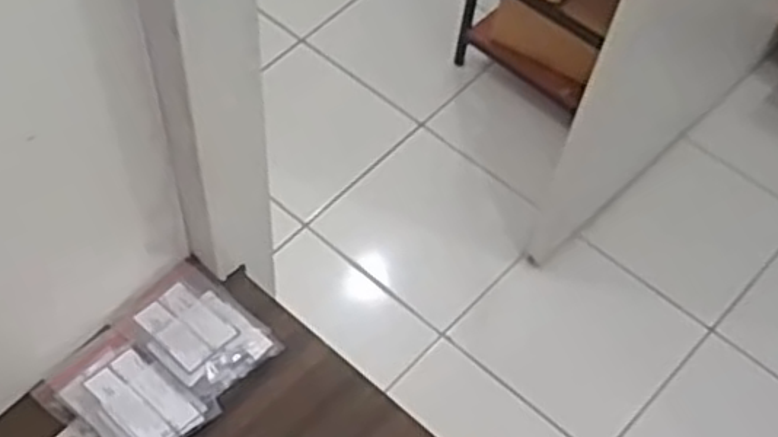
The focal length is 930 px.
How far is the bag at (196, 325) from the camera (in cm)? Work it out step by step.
Opposite edges: (148, 290), (246, 376)
Real size ≈ 8.9 cm
Size in the image = sqrt((246 - 148)^2 + (376 - 290)^2) = 130 px
Depth = focal length * real size / size in the image = 930 * 8.9 / 130 = 63.7 cm
